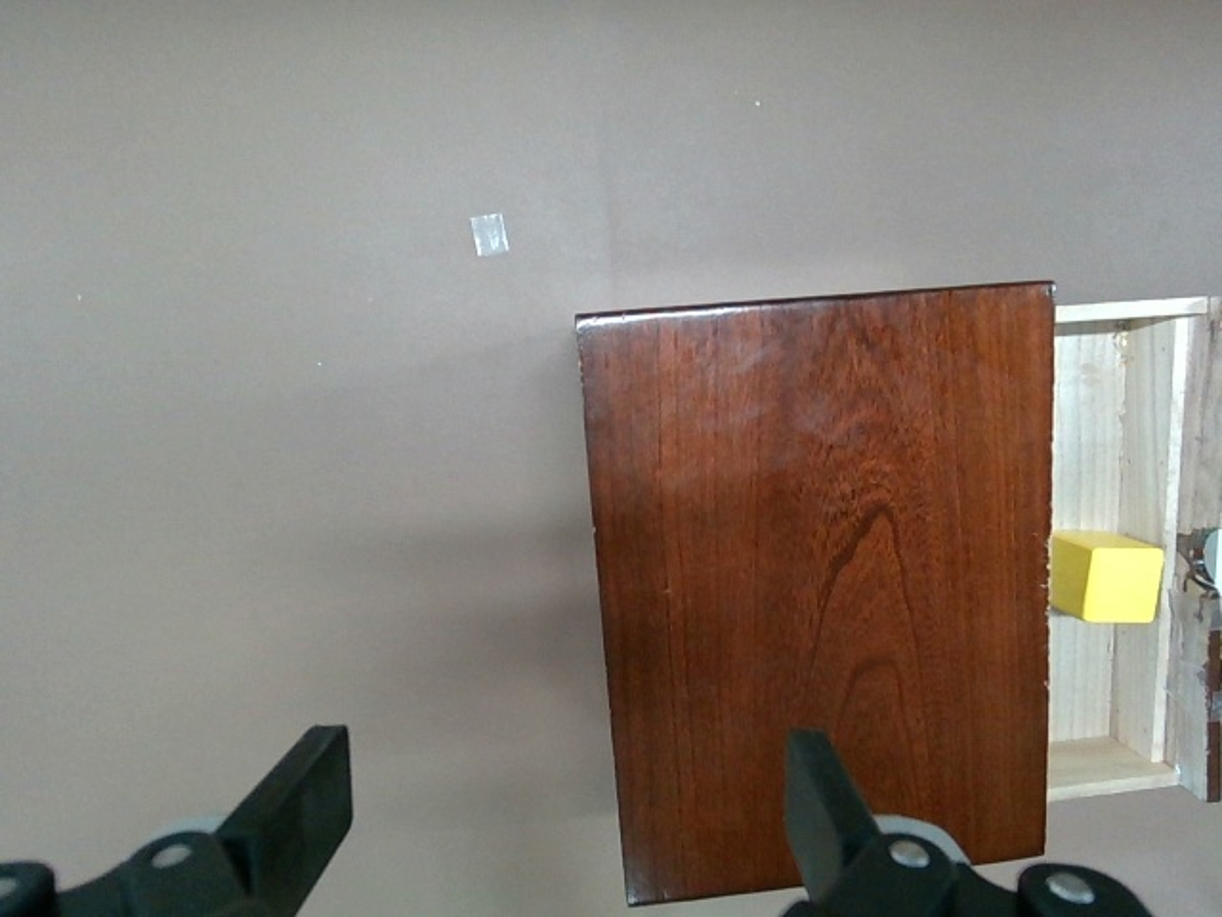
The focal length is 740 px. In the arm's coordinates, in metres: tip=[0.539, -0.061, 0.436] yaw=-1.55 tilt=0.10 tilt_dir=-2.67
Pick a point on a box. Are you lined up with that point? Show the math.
Box: at (821, 575)
Where the gripper would land: (579, 446)
Gap right in the image ~ 0.133 m
Gap up in the image ~ -0.044 m
Image right, in the arm's axes = (cos(yaw), sin(yaw)) = (cos(-1.55), sin(-1.55)) = (0.021, -1.000)
Image up, in the arm's axes = (-sin(yaw), cos(yaw)) = (1.000, 0.021)
Move = gap right * image right + gap up * image up = 0.133 * (0.021, -1.000) + (-0.044) * (1.000, 0.021) = (-0.041, -0.134) m
Target = tip + move = (0.539, -0.061) + (-0.041, -0.134) = (0.498, -0.195) m
Length of the move = sqrt((-0.041)**2 + (-0.134)**2) = 0.140 m
Lined up (within 0.02 m)? 0.140 >= 0.02, so no
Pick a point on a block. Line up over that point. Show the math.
Block: at (1104, 577)
Where the gripper would land: (579, 446)
Gap right in the image ~ 0.328 m
Gap up in the image ~ -0.067 m
Image right, in the arm's axes = (cos(yaw), sin(yaw)) = (cos(-1.55), sin(-1.55)) = (0.021, -1.000)
Image up, in the arm's axes = (-sin(yaw), cos(yaw)) = (1.000, 0.021)
Move = gap right * image right + gap up * image up = 0.328 * (0.021, -1.000) + (-0.067) * (1.000, 0.021) = (-0.060, -0.329) m
Target = tip + move = (0.539, -0.061) + (-0.060, -0.329) = (0.479, -0.390) m
Length of the move = sqrt((-0.060)**2 + (-0.329)**2) = 0.334 m
Lined up to begin with (within 0.02 m)? 0.334 >= 0.02, so no
